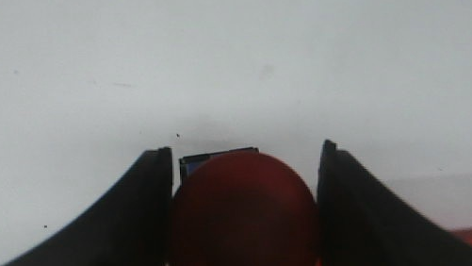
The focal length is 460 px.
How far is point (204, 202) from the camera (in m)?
0.11
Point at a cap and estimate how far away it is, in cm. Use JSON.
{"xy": [244, 242], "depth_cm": 10.4}
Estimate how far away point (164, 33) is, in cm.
26.2
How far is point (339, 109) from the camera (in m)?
0.27
